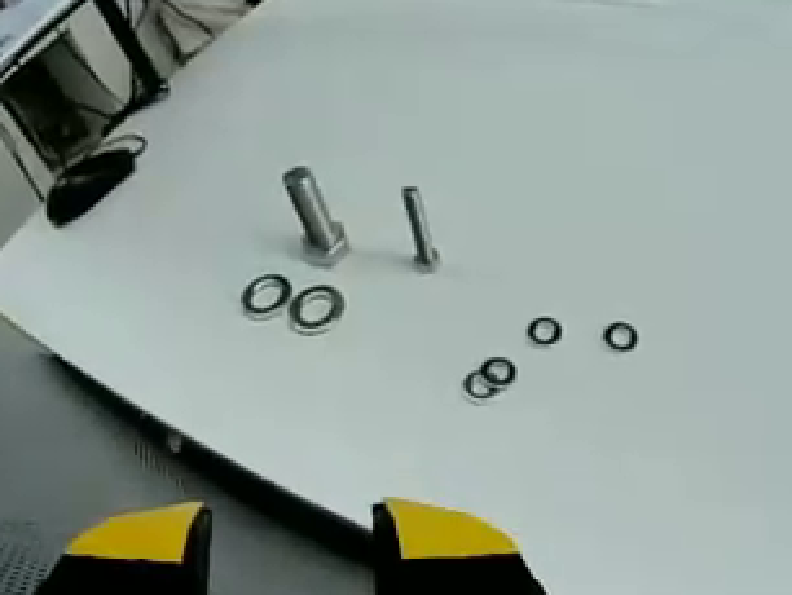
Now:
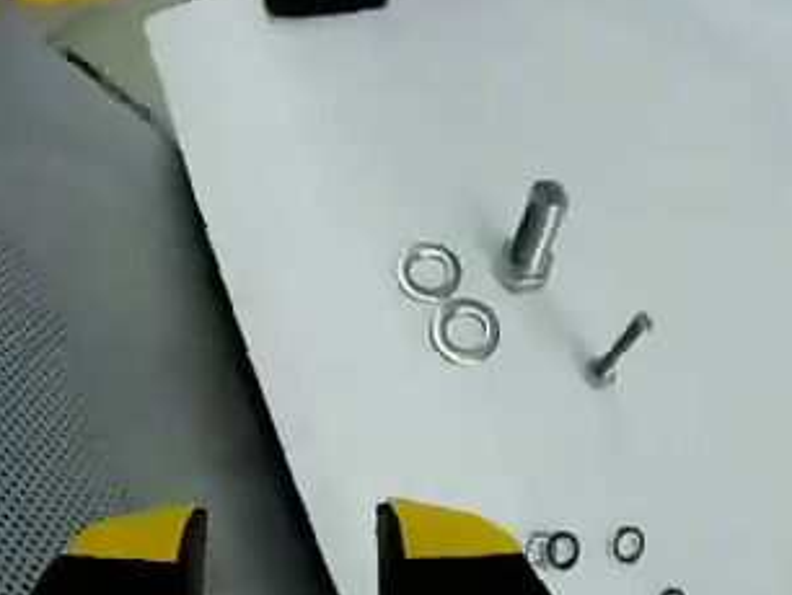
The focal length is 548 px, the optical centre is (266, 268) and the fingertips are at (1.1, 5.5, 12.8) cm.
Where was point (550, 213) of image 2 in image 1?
[306, 187]
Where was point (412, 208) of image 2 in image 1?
[225, 267]
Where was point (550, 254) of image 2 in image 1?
[335, 223]
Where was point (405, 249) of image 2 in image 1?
[240, 295]
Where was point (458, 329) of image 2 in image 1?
[309, 313]
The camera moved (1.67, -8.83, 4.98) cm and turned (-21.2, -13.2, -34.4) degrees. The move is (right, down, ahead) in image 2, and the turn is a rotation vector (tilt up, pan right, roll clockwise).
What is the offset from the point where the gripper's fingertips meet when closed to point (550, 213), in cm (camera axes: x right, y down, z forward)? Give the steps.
Same point in image 1: (306, 187)
Lens distortion: noticeable, but triangulation still works here
Corrected for the turn = (306, 187) rotated by (21.2, 13.2, 34.4) degrees = (558, 46)
Disparity in y = 46 - 213 = -167 px
Pixels from centre = 46 - 268 = -222 px
Depth = (focal length * move down - pixels from centre * move ahead) / disparity = (548 * (-8.83) - (-222) * 4.98) / (-167) = (-4838.84 - (-1105.56)) / (-167) = -3733.28 / (-167) = 22.4 cm
Right of the camera ~ 12.9 cm
Down from the camera ~ -2.5 cm
Offset = (right, down, depth) - fingertips = (12.9, -2.5, 22.4) - (1.1, 5.5, 12.8) = (11.8, -8.0, 9.6) cm
Between the fingers? no
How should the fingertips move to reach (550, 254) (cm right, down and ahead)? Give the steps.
Same point in image 1: (335, 223)
Lens distortion: noticeable, but triangulation still works here
Corrected for the turn = (335, 223) rotated by (21.2, 13.2, 34.4) degrees = (557, 103)
Disparity in y = 103 - 254 = -151 px
Pixels from centre = 103 - 268 = -165 px
Depth = (focal length * move down - pixels from centre * move ahead) / disparity = (548 * (-8.83) - (-165) * 4.98) / (-151) = (-4838.84 - (-821.7)) / (-151) = -4017.14 / (-151) = 26.6 cm
Right of the camera ~ 15.2 cm
Down from the camera ~ -0.7 cm
Offset = (right, down, depth) - fingertips = (15.2, -0.7, 26.6) - (1.1, 5.5, 12.8) = (14.1, -6.2, 13.8) cm
Between the fingers? no
